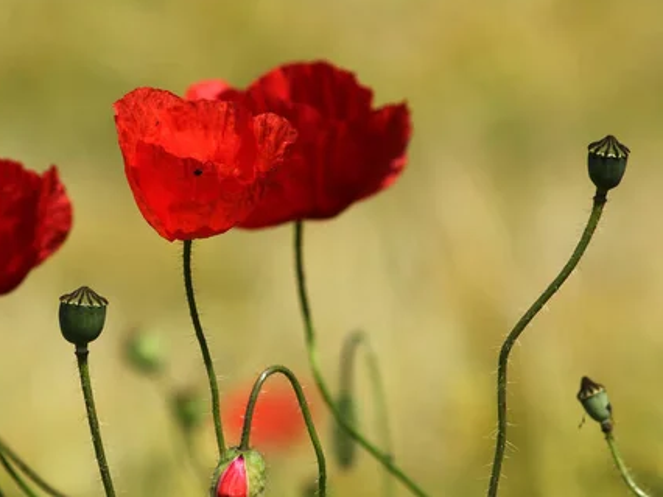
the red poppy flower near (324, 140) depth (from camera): 0.612 meters
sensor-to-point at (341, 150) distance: 0.616 meters
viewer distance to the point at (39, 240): 0.592 meters
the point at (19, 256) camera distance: 0.590 meters
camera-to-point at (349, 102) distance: 0.636 meters
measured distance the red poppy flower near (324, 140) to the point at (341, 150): 0.007 meters
